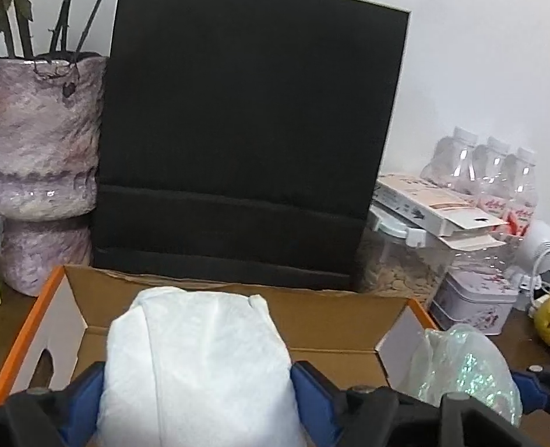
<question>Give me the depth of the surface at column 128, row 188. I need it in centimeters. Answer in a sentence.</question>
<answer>Measured from the camera, the surface at column 128, row 188 is 37.4 cm away.</answer>
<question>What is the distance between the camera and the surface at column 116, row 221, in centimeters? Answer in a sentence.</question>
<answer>Along the camera's viewing axis, the surface at column 116, row 221 is 38.3 cm out.</answer>
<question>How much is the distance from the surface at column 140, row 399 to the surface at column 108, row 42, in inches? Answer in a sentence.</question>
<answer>The segment joining the surface at column 140, row 399 and the surface at column 108, row 42 has a length of 16.2 in.</answer>
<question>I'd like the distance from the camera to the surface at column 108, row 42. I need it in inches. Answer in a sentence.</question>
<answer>Looking through the camera, the surface at column 108, row 42 is about 16.4 in away.</answer>
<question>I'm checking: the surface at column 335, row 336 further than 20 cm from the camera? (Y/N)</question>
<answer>Y.</answer>
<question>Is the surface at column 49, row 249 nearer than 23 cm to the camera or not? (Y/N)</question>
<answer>N.</answer>
